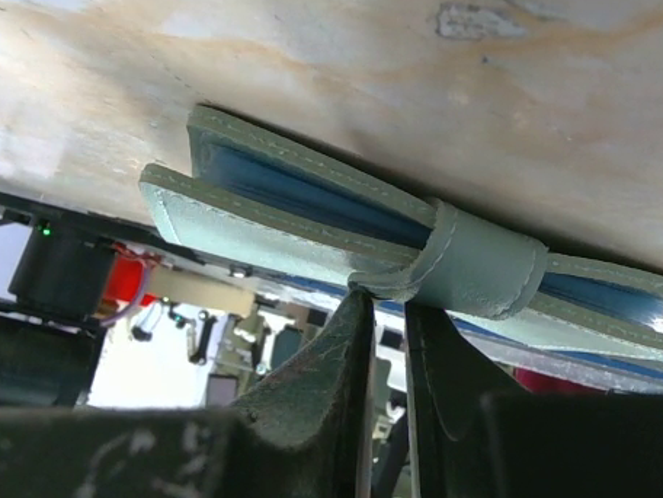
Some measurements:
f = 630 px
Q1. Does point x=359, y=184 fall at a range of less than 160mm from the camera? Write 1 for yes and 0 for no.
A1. 1

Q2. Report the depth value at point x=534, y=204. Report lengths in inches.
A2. Approximately 3.4in

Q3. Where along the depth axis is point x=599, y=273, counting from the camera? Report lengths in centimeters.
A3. Approximately 10.3cm

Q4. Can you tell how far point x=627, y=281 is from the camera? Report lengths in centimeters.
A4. Approximately 10.1cm

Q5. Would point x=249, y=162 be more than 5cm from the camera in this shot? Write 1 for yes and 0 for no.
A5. 1

